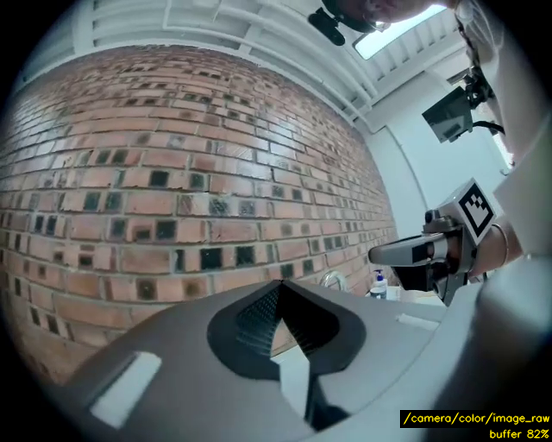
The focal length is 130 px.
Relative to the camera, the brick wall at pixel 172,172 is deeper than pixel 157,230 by 0.039 m.
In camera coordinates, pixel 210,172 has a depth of 0.307 m.
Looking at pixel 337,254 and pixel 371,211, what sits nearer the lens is pixel 337,254.
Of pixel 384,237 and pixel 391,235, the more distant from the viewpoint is pixel 391,235.
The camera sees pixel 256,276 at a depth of 0.303 m.
